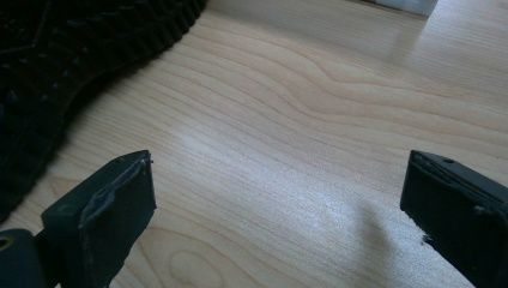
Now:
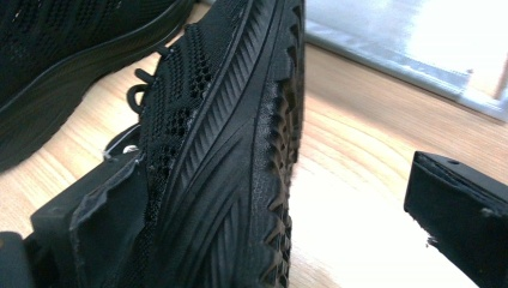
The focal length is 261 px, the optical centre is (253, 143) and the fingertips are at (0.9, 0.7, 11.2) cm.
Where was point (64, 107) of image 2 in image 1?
out of view
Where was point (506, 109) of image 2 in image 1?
[425, 0]
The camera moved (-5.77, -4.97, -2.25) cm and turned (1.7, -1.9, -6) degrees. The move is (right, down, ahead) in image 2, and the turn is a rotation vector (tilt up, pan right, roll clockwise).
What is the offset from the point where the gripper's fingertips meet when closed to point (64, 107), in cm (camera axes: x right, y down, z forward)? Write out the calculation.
Same point in image 1: out of view, so can't triangulate
Estimated depth ≈ 20.7 cm
Right of the camera ≈ -15.2 cm
Down from the camera ≈ -2.9 cm
Offset = (right, down, depth) - fingertips = (-15.2, -2.9, 20.7) - (0.9, 0.7, 11.2) = (-16.1, -3.6, 9.5) cm
Between the fingers? no
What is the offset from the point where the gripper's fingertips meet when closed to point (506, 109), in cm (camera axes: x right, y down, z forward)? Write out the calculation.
Same point in image 1: (425, 0)
Lens distortion: small
Corrected for the turn = (425, 0) rotated by (-1.7, 1.9, 6) degrees = (449, 26)
Disparity in y = 26 - 109 = -83 px
Pixels from centre = 26 - 143 = -117 px
Depth = (focal length * move down - pixels from centre * move ahead) / disparity = (261 * (-4.97) - (-117) * (-2.25)) / (-83) = (-1297.17 - 263.25) / (-83) = -1560.42 / (-83) = 18.8 cm
Right of the camera = (x - centre x) * depth / focal length = (506 - 253) * 18.8 / 261 = 18.2 cm
Down from the camera = (y - centre y) * depth / focal length = (109 - 143) * 18.8 / 261 = -2.4 cm
Offset = (right, down, depth) - fingertips = (18.2, -2.4, 18.8) - (0.9, 0.7, 11.2) = (17.3, -3.1, 7.6) cm
Between the fingers? no
